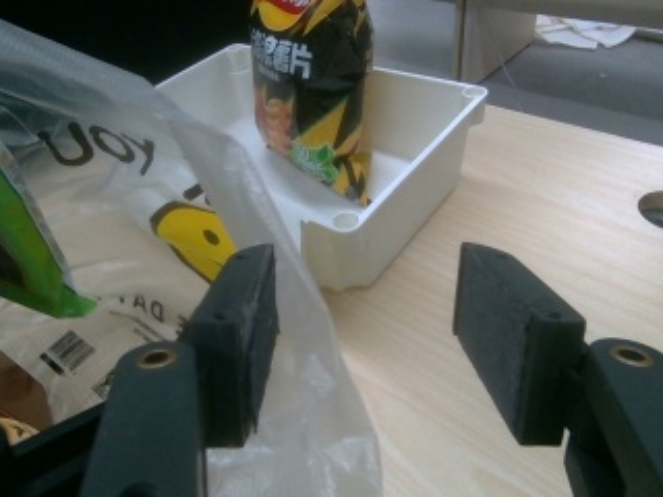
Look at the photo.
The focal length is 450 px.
is the spot at pixel (579, 444) closer than 0.035 m to the camera
Answer:
No.
is the spot at pixel (593, 332) closer than 0.1 m to the camera
Answer:
No.
is the spot at pixel (73, 373) closer than 0.65 m to the camera
Answer:
Yes.
